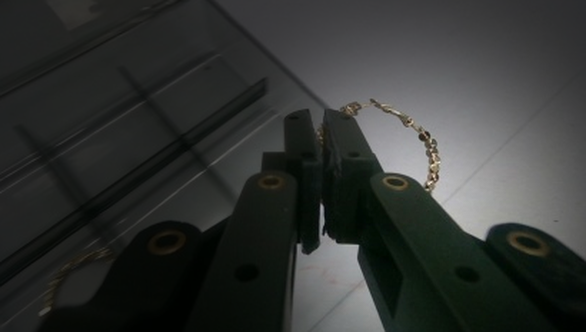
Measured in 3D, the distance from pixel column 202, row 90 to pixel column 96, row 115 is 0.066 m.
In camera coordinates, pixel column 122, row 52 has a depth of 0.210 m.
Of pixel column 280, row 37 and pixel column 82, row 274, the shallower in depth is pixel column 82, row 274.
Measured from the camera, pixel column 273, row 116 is 0.202 m away.
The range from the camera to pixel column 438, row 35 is 0.242 m.
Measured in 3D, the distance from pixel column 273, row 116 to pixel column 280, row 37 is 0.067 m.
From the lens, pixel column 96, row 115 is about 0.192 m away.
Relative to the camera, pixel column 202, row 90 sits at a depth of 0.205 m.
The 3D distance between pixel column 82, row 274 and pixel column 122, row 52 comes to 0.143 m.
